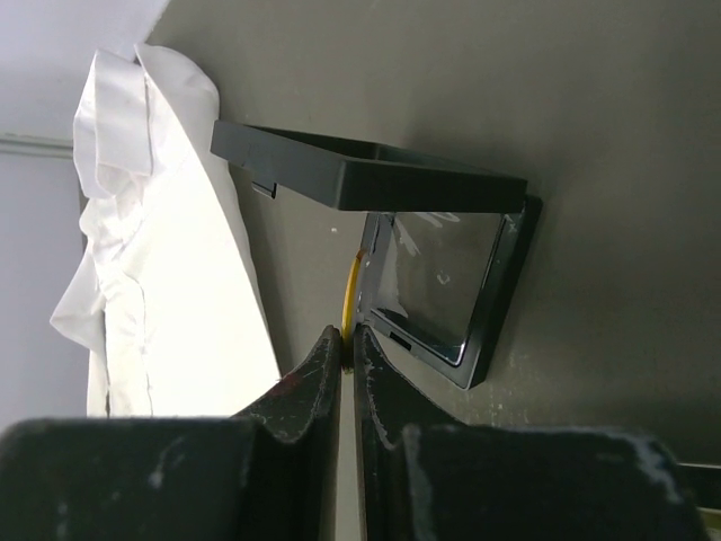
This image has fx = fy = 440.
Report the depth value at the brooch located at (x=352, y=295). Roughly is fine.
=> 142 millimetres
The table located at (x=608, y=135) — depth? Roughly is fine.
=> 122 millimetres
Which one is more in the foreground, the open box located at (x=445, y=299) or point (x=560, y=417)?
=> Point (x=560, y=417)
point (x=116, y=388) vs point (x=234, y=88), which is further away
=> Point (x=116, y=388)
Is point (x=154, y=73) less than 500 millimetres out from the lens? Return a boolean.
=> True
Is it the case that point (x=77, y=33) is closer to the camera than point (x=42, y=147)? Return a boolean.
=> True
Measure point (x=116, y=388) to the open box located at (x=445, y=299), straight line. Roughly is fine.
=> 598 millimetres
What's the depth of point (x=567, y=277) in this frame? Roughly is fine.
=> 133 millimetres
